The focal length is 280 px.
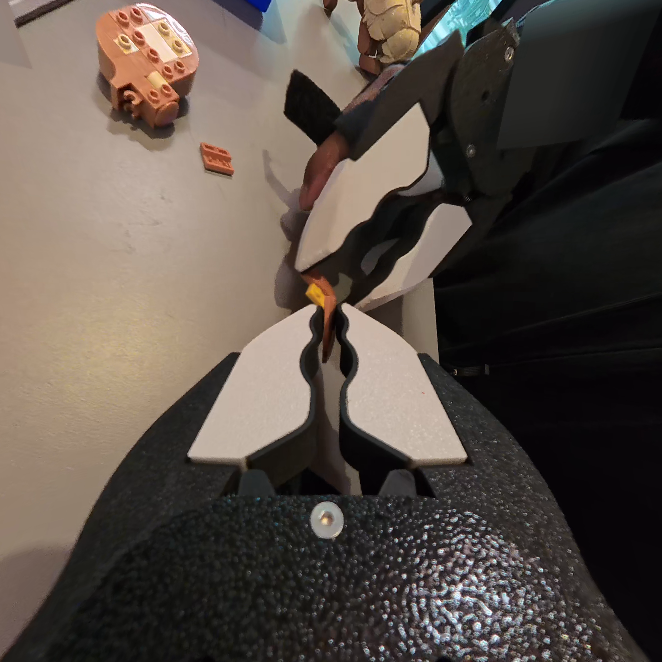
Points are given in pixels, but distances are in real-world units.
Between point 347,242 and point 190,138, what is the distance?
0.119 m

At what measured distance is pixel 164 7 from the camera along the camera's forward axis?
0.183 m

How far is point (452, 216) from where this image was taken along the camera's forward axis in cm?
15.6

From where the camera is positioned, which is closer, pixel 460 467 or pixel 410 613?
pixel 410 613

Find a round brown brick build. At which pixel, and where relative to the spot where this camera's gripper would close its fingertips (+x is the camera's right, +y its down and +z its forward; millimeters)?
(146,60), offset (-89, -121, -7)

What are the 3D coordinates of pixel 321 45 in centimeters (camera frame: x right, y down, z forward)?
(-1.0, -31.1, 30.2)

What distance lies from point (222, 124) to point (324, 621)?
0.235 m

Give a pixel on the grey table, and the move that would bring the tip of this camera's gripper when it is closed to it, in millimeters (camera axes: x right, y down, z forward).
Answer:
(108,286), offset (-91, -7, -28)

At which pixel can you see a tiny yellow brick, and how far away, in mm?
(315, 295), 134 mm

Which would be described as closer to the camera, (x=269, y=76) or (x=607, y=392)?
(x=607, y=392)

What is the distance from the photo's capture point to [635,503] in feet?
0.502

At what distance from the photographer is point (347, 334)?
0.104 metres

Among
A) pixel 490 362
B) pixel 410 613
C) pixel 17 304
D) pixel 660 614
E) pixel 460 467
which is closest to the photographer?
pixel 410 613

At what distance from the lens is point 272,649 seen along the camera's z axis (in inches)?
1.43

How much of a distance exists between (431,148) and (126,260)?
0.162 meters

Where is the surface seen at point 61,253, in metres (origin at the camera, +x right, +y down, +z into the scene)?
(-0.105, -0.030, 0.109)

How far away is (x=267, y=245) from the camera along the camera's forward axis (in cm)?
17.1

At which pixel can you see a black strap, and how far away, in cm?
[308, 108], 15.9 cm

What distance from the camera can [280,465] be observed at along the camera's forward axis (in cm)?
6.8

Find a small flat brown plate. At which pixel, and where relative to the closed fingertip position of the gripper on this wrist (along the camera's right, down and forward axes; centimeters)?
[216,159], offset (-6.8, -9.2, 2.3)

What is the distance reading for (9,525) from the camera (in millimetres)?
81

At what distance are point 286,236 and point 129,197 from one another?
3.29 inches
